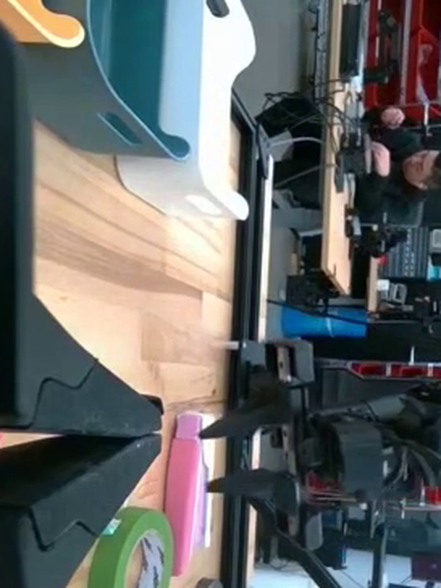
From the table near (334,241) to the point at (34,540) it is 2.20 m.
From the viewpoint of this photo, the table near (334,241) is 2.19 m away.
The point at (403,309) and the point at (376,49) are 2.34 m apart.
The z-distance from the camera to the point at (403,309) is 4.46 m.
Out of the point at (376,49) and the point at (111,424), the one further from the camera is the point at (376,49).
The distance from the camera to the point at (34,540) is 0.05 m.
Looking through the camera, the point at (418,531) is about 3.49 m away.
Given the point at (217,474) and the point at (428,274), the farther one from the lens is the point at (428,274).
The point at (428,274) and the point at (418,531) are 2.19 m apart.
